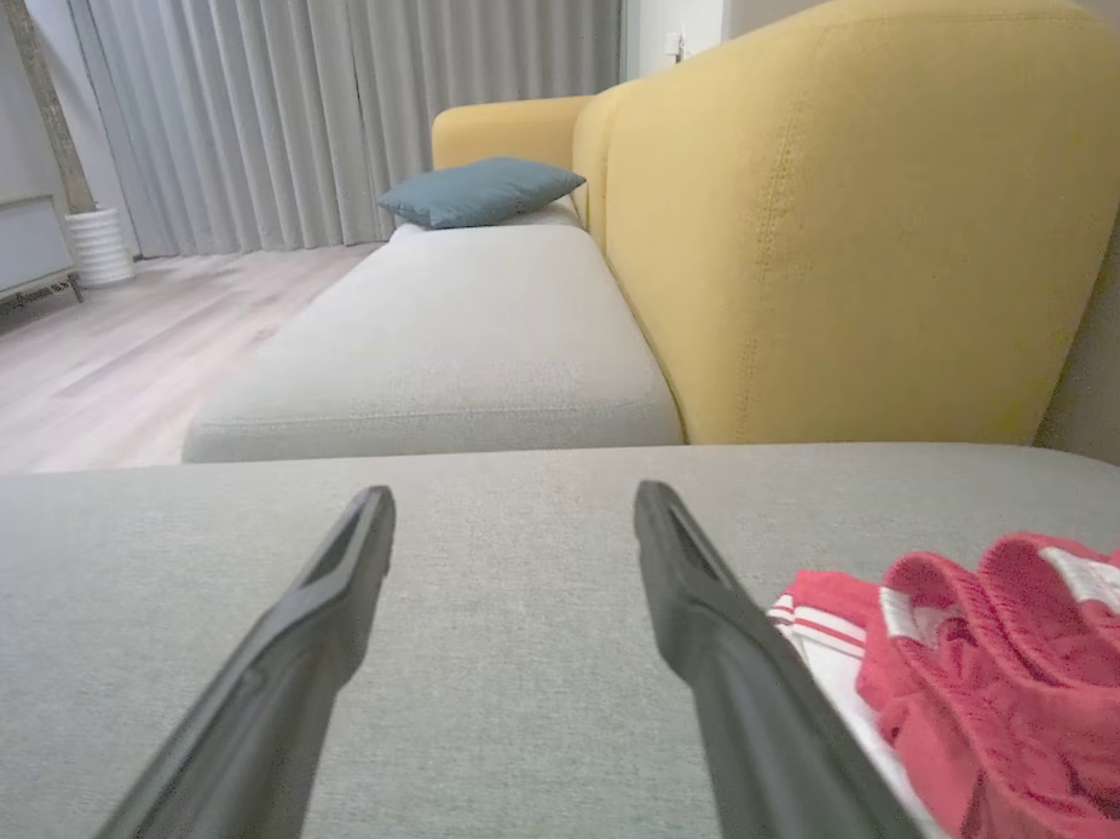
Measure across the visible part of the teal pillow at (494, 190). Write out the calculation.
True size ≈ 52.6 cm
Endpoints: (395, 213), (573, 172)
Size in pixels = sqrt((573 - 395)^2 + (213 - 172)^2) = 183 px
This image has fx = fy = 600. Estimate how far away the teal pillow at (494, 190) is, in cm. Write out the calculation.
Depth = focal length * true size / size in pixels = 600 * 52.6 / 183 = 172.5 cm
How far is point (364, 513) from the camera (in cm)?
10.0
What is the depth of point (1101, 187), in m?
0.431
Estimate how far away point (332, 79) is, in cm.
327.7
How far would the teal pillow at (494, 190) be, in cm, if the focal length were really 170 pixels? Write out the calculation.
Depth = focal length * true size / size in pixels = 170 * 52.6 / 183 = 48.9 cm
